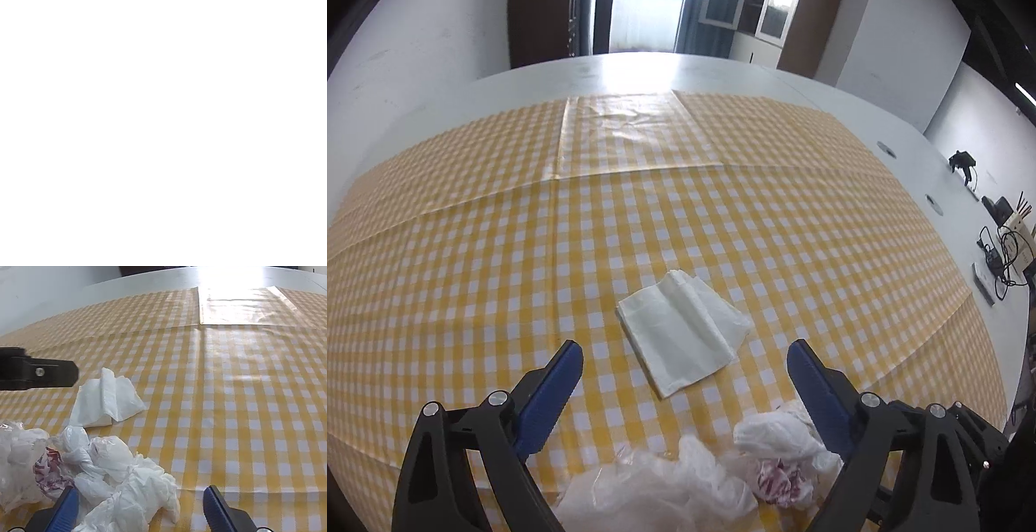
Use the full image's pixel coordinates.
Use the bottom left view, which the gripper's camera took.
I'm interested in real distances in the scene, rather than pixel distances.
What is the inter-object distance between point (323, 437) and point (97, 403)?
22.3 cm

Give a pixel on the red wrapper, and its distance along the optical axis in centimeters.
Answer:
[51, 473], 13.2 centimeters

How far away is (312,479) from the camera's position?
0.471 feet

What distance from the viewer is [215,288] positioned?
0.519 m

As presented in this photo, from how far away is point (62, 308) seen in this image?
689 mm

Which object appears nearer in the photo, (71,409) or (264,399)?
(264,399)

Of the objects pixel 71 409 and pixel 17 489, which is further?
pixel 71 409

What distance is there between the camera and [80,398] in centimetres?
24.5

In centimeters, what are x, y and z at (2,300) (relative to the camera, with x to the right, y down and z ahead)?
(-69.6, -48.1, 76.9)

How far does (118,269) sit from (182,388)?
2.184m

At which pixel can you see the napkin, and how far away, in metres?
[105,400], 0.223 metres

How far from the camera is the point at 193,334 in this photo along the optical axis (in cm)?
33.7

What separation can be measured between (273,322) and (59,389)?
1.150ft

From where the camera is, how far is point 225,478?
0.527 feet

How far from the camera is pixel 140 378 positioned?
27.3 cm

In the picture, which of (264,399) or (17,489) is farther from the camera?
(264,399)

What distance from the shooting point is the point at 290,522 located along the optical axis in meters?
0.123

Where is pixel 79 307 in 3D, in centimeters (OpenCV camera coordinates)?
(-24.4, -28.3, 62.1)

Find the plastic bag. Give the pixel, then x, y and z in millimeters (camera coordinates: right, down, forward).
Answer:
[5, 458], at (-129, 45, 149)

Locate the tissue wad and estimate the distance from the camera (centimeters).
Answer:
(128, 506), 11.8 centimeters

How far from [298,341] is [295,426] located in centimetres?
17.1
